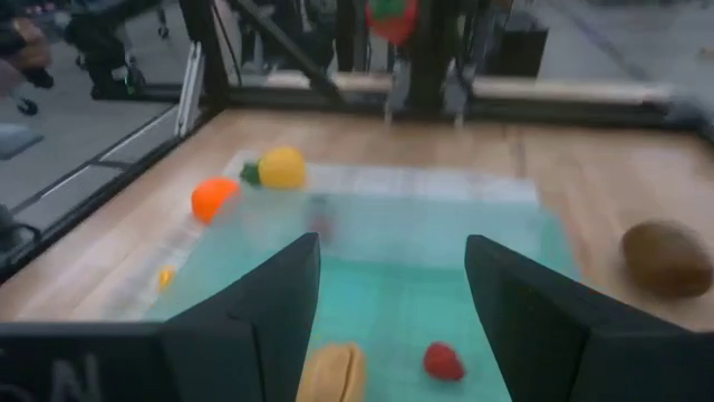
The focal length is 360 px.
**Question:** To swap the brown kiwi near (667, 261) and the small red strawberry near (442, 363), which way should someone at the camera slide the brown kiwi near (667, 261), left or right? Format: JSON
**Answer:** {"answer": "left"}

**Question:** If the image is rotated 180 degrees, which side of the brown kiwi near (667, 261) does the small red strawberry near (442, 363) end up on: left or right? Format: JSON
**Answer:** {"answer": "right"}

